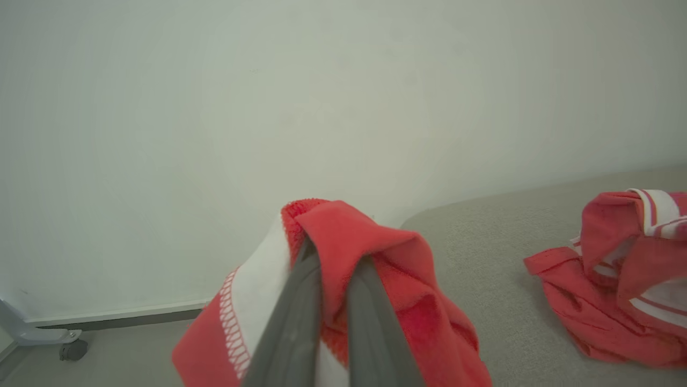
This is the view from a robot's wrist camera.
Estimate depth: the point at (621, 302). 20.6 cm
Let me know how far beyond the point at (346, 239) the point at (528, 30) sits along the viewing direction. 38.2 cm
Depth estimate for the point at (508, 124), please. 55.5 cm
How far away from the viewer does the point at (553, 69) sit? 50.5 cm
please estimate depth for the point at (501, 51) 49.2 cm
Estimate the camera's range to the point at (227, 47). 47.6 cm
